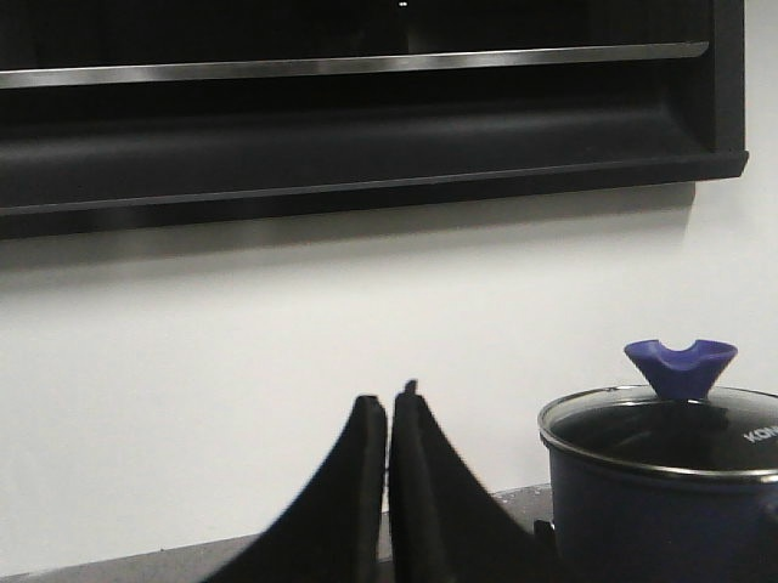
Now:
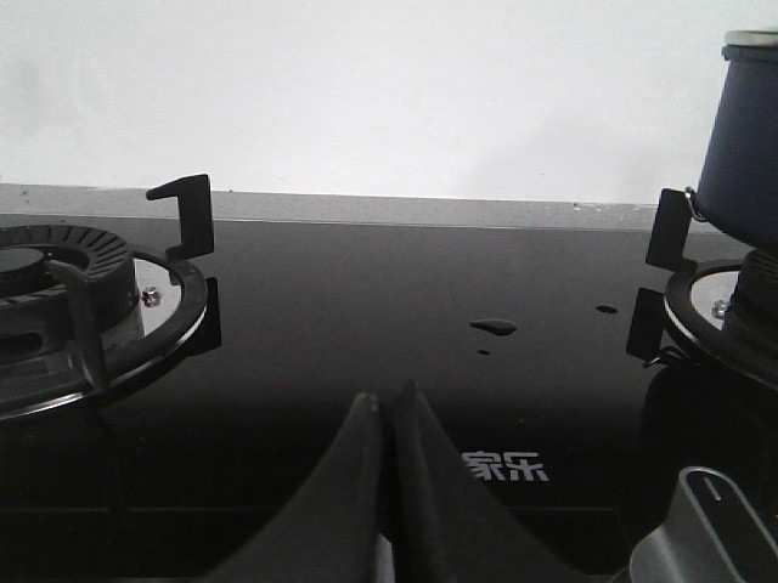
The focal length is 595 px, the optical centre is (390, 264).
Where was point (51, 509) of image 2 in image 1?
out of view
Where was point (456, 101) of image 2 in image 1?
hidden
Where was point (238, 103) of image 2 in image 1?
[166, 468]
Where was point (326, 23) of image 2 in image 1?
[240, 386]
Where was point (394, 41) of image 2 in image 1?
[300, 389]
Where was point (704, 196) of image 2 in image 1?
[561, 543]
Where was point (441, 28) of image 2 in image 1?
[339, 371]
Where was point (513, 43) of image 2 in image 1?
[400, 371]
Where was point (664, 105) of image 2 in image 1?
[535, 396]
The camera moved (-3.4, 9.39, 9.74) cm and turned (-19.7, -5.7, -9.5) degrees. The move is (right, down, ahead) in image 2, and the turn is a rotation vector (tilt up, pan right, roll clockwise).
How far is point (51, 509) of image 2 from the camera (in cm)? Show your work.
Same point in image 1: out of view, so can't triangulate
Estimated depth ≈ 19.8 cm
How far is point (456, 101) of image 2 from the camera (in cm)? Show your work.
Same point in image 1: hidden, so can't triangulate
Estimated depth ≈ 52.7 cm
